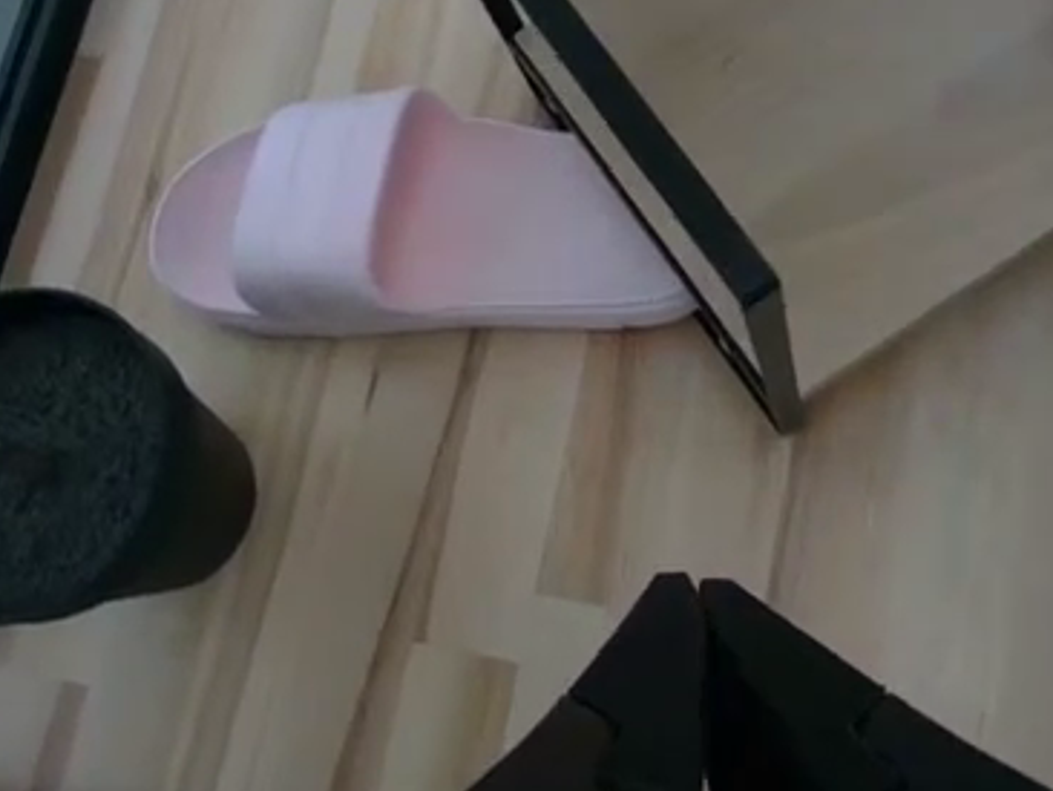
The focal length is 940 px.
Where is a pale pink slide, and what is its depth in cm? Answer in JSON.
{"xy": [386, 214], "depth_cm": 37.5}
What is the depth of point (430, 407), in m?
0.41
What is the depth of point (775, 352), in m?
0.26
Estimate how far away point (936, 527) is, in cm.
37.3
